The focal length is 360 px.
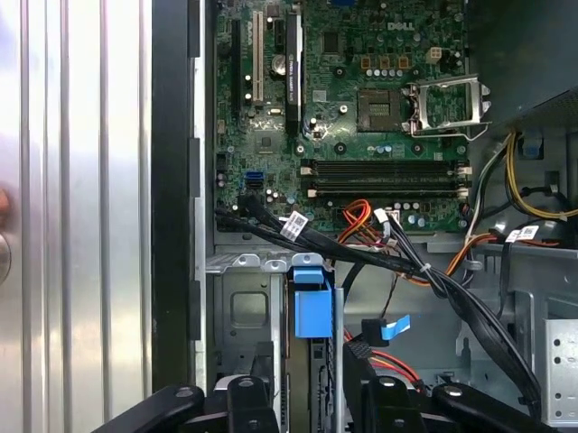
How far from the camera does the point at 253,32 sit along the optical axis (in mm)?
340

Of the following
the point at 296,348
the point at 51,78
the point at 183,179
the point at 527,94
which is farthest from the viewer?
the point at 51,78

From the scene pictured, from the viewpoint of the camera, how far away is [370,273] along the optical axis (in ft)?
1.192

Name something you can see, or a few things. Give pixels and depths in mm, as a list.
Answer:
- green motherboard [362,98]: 346 mm

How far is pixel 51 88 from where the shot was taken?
35.9 cm

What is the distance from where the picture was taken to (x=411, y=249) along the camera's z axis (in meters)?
0.291

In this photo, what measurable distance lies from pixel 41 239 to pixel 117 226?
0.078 meters

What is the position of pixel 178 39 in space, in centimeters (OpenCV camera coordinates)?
(-5.7, -9.6, 18.7)

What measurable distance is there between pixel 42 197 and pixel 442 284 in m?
0.385

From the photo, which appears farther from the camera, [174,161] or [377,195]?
[377,195]

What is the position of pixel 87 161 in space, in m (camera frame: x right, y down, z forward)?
(-0.202, -0.060, 0.360)

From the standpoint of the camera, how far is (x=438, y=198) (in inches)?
13.66

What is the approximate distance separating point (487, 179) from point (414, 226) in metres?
0.084

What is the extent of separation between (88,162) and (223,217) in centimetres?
16.4

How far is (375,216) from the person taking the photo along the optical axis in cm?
28.7

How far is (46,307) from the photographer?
14.08 inches

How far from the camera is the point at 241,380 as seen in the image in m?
0.114

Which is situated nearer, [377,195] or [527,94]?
[527,94]
